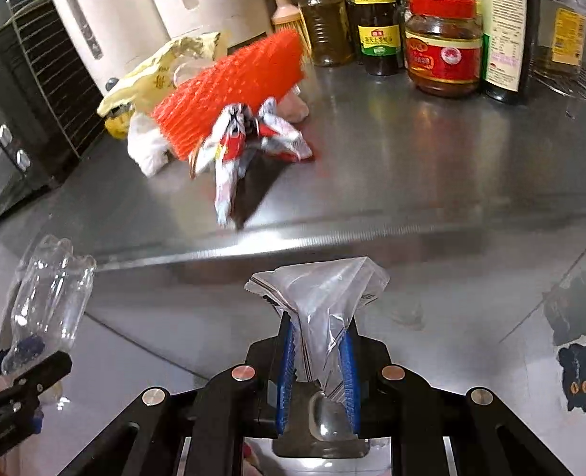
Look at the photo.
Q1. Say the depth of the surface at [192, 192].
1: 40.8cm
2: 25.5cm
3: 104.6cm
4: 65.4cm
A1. 2

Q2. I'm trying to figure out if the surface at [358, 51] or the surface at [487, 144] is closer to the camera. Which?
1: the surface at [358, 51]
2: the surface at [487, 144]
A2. 2

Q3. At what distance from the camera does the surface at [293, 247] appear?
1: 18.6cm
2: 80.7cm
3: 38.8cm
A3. 1

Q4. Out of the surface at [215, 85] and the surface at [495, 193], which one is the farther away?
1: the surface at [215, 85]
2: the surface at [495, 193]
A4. 1

